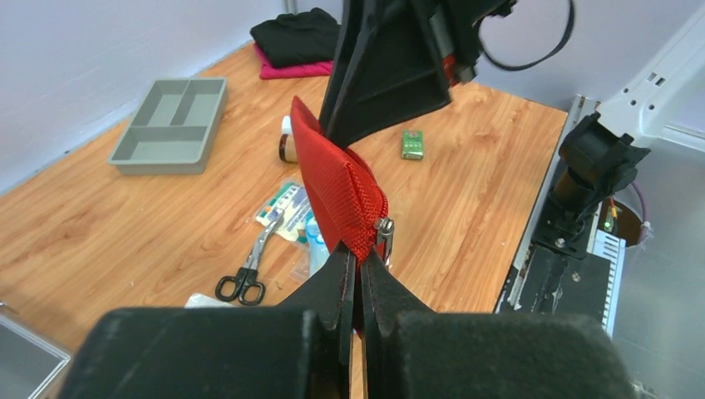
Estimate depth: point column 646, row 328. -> Approximately 43.1 cm.
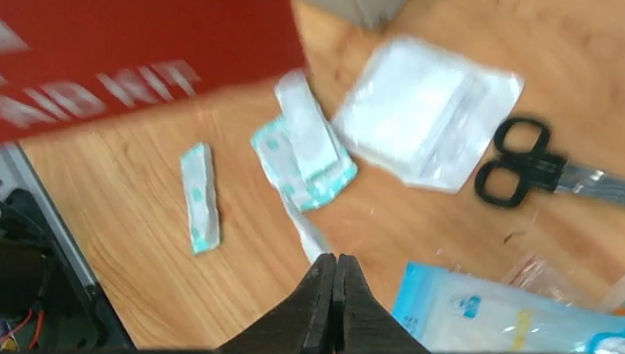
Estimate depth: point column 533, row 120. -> Approximately 30.1 cm.
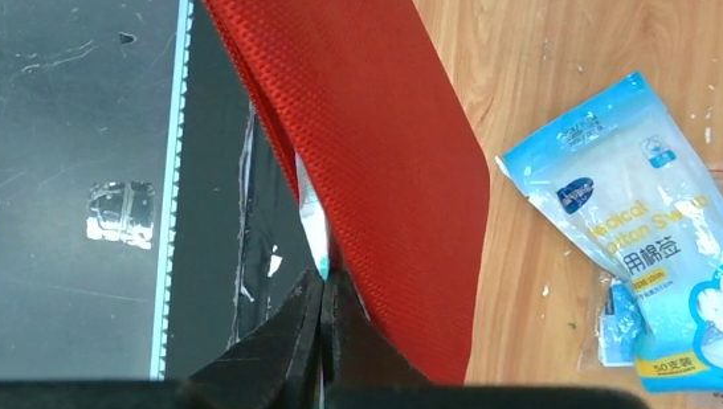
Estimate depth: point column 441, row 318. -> Approximately 14.4 cm.
